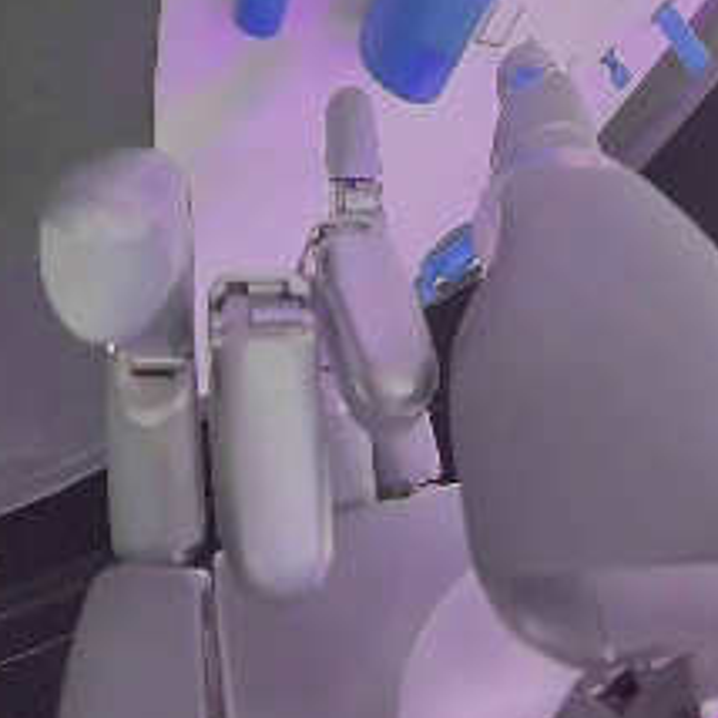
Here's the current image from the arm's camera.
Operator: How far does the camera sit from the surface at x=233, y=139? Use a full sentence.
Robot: From the lens, the surface at x=233, y=139 is about 15.4 cm away.
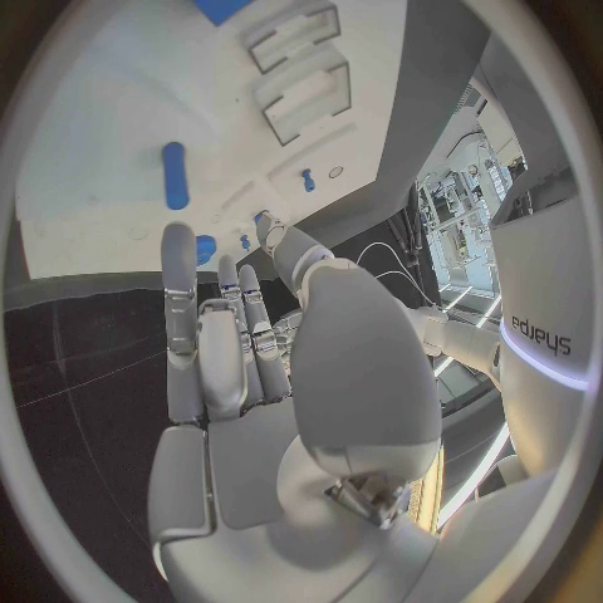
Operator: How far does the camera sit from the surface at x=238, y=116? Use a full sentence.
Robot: From the lens, the surface at x=238, y=116 is about 9.8 cm away.
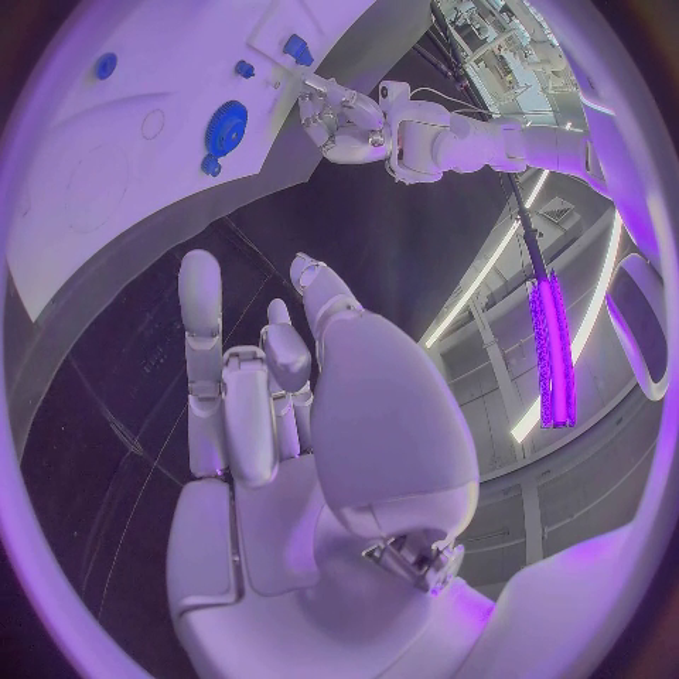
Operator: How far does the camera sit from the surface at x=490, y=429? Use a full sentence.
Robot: From the lens, the surface at x=490, y=429 is about 194.8 cm away.
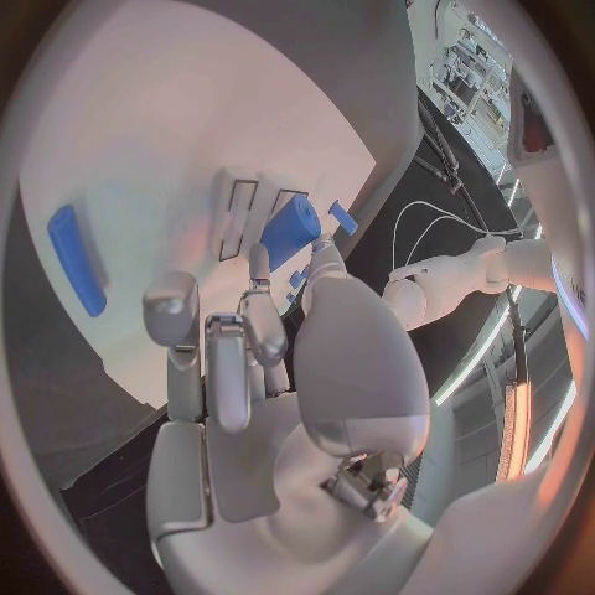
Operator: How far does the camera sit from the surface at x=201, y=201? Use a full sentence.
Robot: From the lens, the surface at x=201, y=201 is about 8.9 cm away.
